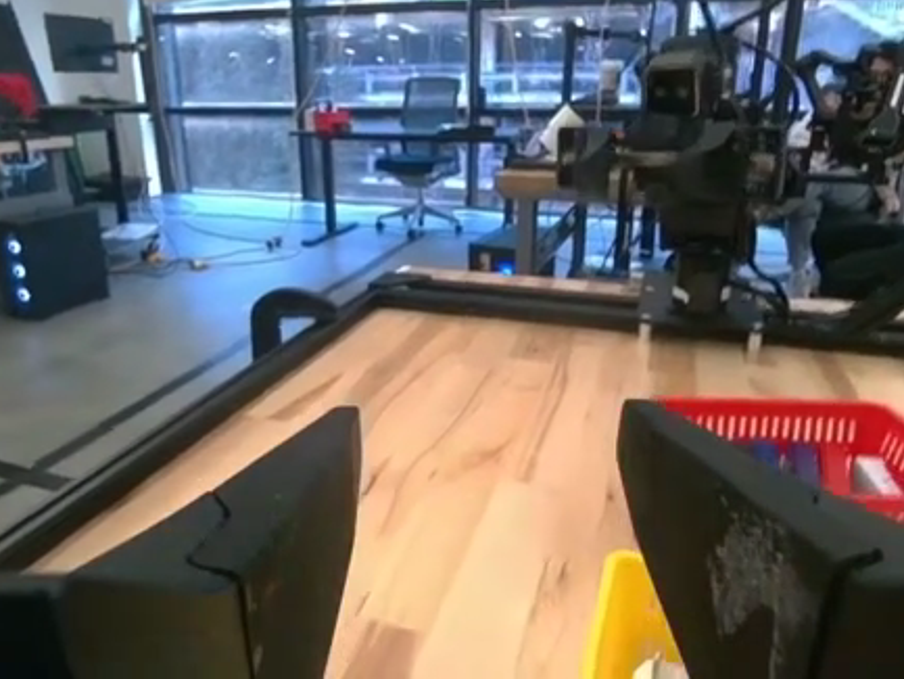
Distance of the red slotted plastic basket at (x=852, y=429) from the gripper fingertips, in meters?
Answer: About 0.419 m
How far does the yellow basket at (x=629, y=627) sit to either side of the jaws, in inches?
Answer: 2.7 in right
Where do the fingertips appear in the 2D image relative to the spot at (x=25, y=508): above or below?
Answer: Above
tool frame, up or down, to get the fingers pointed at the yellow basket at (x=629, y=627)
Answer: Down
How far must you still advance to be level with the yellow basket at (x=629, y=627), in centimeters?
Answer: About 11.9 cm
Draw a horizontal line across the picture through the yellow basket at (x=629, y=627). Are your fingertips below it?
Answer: No
